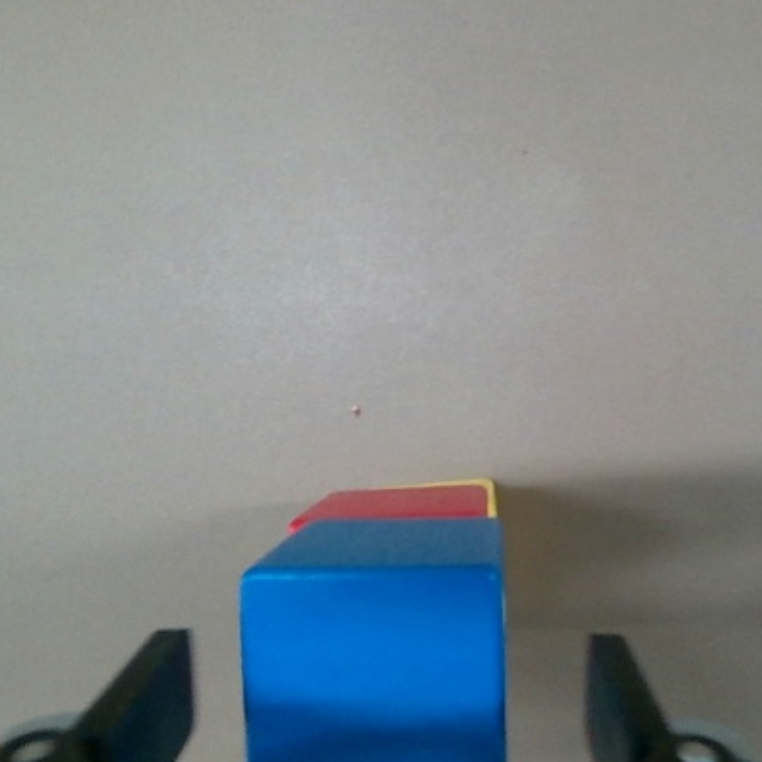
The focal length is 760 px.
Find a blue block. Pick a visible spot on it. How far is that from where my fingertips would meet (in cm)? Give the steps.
Where the fingertips would meet: at (397, 661), depth ≈ 16.4 cm
Blue block: at (371, 618), depth ≈ 13.8 cm
Ahead = object depth - fingertip depth = 13.8 - 16.4 = -2.6 cm
Right of the fingertips ≈ -0.3 cm
Down from the fingertips ≈ -1.7 cm
Total distance = sqrt(ahead^2 + right^2 + down^2) = sqrt((-2.6)^2 + (-0.3)^2 + (-1.7)^2) = 3.1 cm
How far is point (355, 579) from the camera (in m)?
0.138
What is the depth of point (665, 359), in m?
0.272
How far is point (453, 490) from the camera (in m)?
0.258
